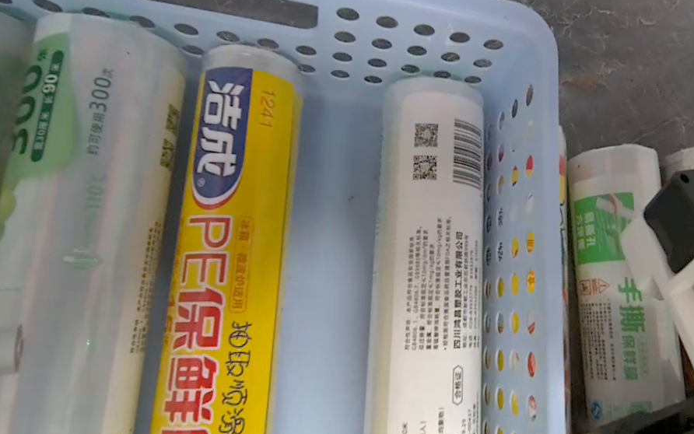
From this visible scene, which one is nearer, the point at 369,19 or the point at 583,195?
the point at 369,19

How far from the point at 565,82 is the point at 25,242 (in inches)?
9.94

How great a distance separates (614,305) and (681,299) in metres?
0.05

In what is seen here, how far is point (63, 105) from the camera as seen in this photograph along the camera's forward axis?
215 millimetres

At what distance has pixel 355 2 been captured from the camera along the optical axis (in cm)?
20.0

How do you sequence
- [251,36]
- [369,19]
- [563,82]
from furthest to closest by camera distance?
1. [563,82]
2. [251,36]
3. [369,19]

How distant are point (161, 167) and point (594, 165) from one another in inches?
7.39

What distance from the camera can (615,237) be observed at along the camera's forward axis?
0.23 meters

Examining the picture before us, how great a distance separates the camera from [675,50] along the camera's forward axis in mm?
297

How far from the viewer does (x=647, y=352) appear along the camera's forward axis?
0.698 ft

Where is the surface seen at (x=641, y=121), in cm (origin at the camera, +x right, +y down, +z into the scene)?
(18.0, -5.6, 28.6)

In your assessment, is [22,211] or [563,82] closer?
[22,211]

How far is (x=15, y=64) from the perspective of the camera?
0.751 ft

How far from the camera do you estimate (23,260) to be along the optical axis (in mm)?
207

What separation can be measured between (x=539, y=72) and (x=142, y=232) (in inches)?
6.27

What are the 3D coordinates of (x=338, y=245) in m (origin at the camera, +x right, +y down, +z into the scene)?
(-0.001, 0.012, 0.257)

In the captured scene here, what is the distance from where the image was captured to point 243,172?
0.22 m

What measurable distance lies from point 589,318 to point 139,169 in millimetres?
194

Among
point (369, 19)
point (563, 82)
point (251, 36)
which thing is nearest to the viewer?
point (369, 19)

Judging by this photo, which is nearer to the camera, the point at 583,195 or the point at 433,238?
the point at 433,238

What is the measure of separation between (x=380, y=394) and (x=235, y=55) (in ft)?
0.46

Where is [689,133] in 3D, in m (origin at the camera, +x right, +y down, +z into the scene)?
(0.217, -0.050, 0.287)

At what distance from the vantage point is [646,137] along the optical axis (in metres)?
0.28
